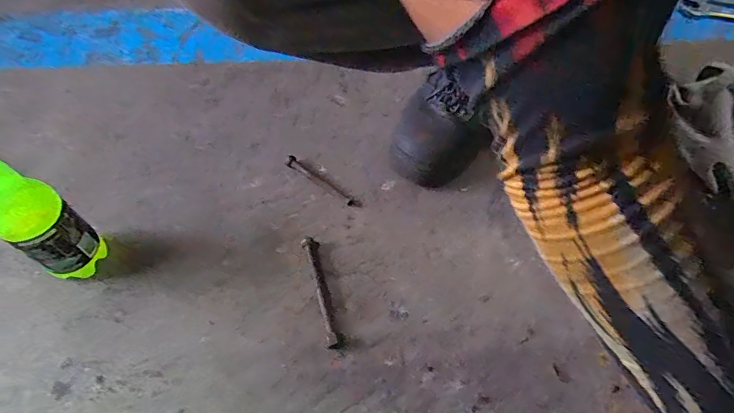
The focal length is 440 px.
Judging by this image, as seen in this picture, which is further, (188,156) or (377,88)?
(377,88)

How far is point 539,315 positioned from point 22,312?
519mm

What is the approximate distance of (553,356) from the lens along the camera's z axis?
423mm

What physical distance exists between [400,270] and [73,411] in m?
0.330

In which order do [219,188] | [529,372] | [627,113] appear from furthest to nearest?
[219,188] > [529,372] > [627,113]

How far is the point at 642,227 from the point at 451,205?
0.285 meters

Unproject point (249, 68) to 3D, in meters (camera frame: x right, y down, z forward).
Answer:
(-0.164, -0.193, 0.613)

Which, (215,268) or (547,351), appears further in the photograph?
(215,268)

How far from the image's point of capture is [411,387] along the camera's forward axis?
1.356 feet

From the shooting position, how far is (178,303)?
1.464 ft

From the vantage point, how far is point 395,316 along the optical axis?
17.60 inches

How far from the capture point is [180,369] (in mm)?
414

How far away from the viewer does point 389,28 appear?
0.961ft

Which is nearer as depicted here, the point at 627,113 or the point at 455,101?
the point at 627,113

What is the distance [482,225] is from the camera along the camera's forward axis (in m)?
0.503

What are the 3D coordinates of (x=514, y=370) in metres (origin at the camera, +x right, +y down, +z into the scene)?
(0.142, 0.157, 0.421)

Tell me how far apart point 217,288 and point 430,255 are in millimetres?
228

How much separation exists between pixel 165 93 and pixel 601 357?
0.600 metres

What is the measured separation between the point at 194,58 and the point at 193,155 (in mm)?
169

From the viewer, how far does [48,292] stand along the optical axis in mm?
450

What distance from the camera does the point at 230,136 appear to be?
558 millimetres

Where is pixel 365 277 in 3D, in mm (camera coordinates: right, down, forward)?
(-2, 76, 470)

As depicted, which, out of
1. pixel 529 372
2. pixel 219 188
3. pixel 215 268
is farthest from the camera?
pixel 219 188
